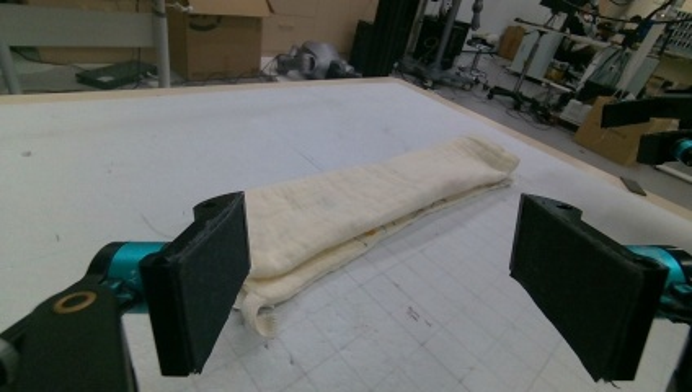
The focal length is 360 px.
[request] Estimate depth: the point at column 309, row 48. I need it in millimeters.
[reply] Roughly 2410 mm.
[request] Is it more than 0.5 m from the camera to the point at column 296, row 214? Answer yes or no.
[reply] no
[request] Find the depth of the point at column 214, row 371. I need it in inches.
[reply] About 6.0 in.
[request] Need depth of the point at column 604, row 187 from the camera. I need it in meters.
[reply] Looks like 0.420 m.
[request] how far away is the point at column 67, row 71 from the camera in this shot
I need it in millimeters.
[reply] Estimated at 1916 mm.
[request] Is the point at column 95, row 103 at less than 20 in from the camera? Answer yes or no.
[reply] yes
